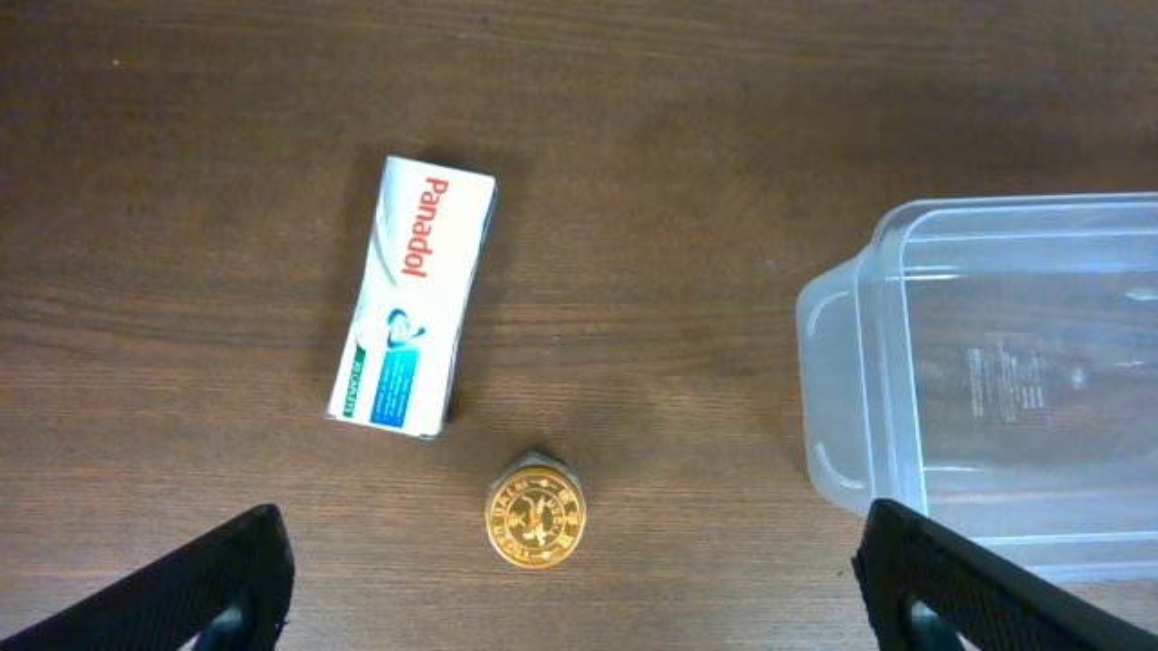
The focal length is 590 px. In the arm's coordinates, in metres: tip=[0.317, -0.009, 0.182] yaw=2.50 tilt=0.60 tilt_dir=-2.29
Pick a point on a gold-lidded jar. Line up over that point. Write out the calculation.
Gold-lidded jar: at (536, 507)
Spot straight below the gripper: (557, 453)
Gap right in the image ≈ -0.008 m
Gap up in the image ≈ -0.017 m
Image right, in the arm's axes = (cos(yaw), sin(yaw)) = (cos(2.50), sin(2.50)) = (-0.801, 0.598)
Image up, in the arm's axes = (-sin(yaw), cos(yaw)) = (-0.598, -0.801)
Move = gap right × image right + gap up × image up = -0.008 × (-0.801, 0.598) + (-0.017) × (-0.598, -0.801) = (0.017, 0.009) m
Goal = tip + move = (0.317, -0.009) + (0.017, 0.009) = (0.334, 0.000) m
Distance to move = √(0.017² + 0.009²) = 0.019 m
Lined up to begin with (within 0.02 m)? 0.019 < 0.02, so yes
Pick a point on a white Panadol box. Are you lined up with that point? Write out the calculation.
White Panadol box: at (436, 199)
Spot straight below the gripper: (557, 453)
Gap right in the image ≈ -0.056 m
Gap up in the image ≈ 0.114 m
Image right, in the arm's axes = (cos(yaw), sin(yaw)) = (cos(2.50), sin(2.50)) = (-0.801, 0.598)
Image up, in the arm's axes = (-sin(yaw), cos(yaw)) = (-0.598, -0.801)
Move = gap right × image right + gap up × image up = -0.056 × (-0.801, 0.598) + 0.114 × (-0.598, -0.801) = (-0.023, -0.125) m
Goal = tip + move = (0.317, -0.009) + (-0.023, -0.125) = (0.294, -0.134) m
Distance to move = √((-0.023)² + (-0.125)²) = 0.127 m
Lined up (within 0.02 m)? 0.127 ≥ 0.02, so no
